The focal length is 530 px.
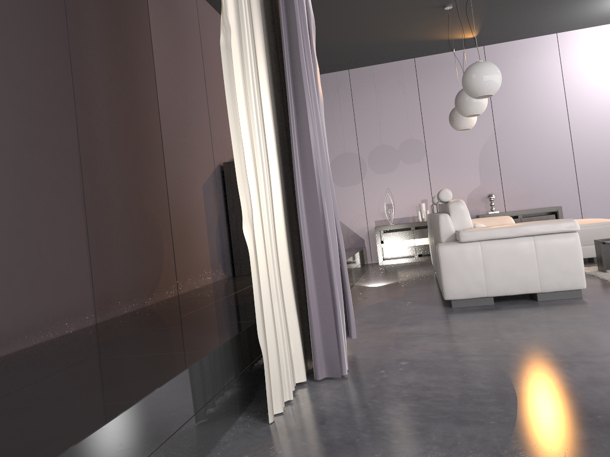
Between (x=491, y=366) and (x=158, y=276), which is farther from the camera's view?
(x=158, y=276)

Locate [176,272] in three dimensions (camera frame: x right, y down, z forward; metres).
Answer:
(-0.94, 0.51, 3.85)

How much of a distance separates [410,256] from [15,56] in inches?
245

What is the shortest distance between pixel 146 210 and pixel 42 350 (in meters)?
1.41

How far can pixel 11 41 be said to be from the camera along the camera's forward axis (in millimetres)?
2487

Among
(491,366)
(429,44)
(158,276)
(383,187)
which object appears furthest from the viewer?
(383,187)

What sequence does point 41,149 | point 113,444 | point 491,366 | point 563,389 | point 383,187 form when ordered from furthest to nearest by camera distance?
point 383,187
point 41,149
point 491,366
point 563,389
point 113,444

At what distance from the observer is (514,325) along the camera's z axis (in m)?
2.97

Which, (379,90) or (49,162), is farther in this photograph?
(379,90)

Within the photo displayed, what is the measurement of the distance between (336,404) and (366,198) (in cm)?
612

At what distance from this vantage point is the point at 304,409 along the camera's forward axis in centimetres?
202

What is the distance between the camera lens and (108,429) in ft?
3.99

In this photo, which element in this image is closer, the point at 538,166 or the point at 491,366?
the point at 491,366

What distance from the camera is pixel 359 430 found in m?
1.76

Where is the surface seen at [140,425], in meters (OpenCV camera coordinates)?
(-0.42, 0.57, 1.35)

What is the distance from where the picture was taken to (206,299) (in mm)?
3398

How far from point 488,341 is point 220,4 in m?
4.16

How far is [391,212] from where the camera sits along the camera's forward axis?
770cm

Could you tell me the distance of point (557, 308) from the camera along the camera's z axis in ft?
10.8

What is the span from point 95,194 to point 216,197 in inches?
73.0

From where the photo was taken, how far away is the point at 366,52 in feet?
24.2

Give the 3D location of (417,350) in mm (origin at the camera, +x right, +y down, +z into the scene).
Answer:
(570, 754, 2680)

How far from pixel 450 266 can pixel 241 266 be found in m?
2.03
